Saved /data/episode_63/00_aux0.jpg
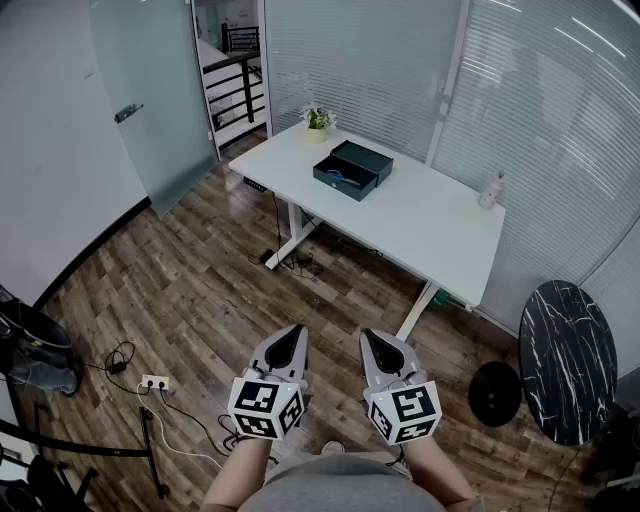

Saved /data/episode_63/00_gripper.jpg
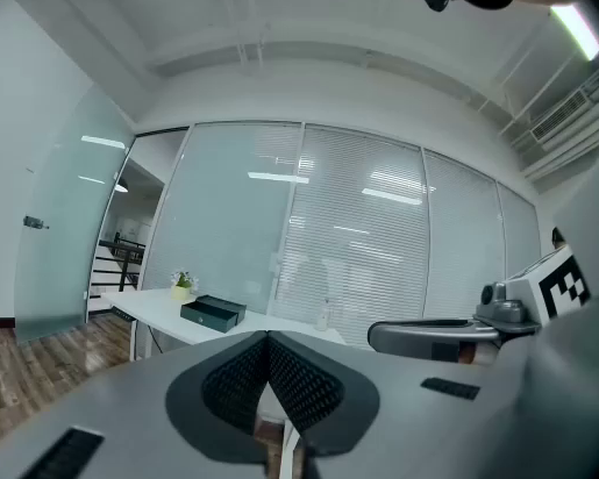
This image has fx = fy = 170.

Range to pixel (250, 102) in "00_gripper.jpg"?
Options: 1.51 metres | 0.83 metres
1.51 metres
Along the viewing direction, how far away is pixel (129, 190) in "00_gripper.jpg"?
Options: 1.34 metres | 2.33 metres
2.33 metres
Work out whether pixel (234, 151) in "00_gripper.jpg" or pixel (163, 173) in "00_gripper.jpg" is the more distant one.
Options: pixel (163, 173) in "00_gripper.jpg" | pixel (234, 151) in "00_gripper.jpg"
pixel (163, 173) in "00_gripper.jpg"
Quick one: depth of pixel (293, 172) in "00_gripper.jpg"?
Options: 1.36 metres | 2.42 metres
1.36 metres
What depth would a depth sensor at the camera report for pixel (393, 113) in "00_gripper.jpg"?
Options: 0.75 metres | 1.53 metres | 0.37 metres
1.53 metres
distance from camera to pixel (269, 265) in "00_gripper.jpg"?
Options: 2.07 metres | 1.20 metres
1.20 metres
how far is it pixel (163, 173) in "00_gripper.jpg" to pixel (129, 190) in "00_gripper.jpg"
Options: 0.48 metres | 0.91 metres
0.91 metres
